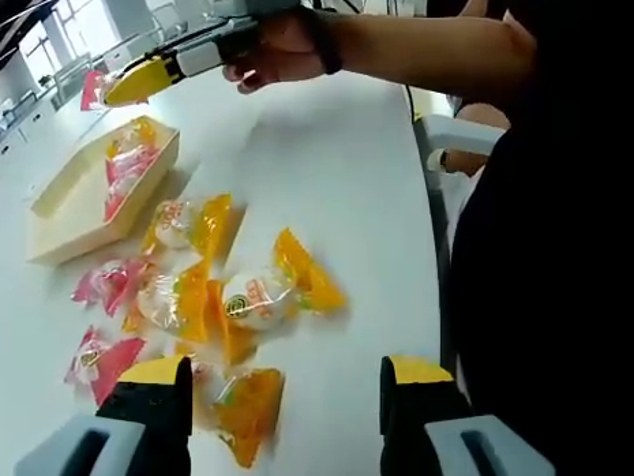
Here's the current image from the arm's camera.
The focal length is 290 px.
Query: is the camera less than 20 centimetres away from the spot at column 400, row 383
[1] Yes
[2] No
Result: 1
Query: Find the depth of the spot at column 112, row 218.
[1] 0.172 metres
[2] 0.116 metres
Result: 1
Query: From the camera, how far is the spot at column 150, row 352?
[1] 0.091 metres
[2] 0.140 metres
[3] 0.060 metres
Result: 2
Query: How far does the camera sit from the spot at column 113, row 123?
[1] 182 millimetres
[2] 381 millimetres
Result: 2
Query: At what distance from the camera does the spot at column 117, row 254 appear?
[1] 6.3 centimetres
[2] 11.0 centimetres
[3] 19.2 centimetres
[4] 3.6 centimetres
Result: 3
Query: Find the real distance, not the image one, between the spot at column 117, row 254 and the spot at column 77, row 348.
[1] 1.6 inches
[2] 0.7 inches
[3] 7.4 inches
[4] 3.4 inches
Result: 4
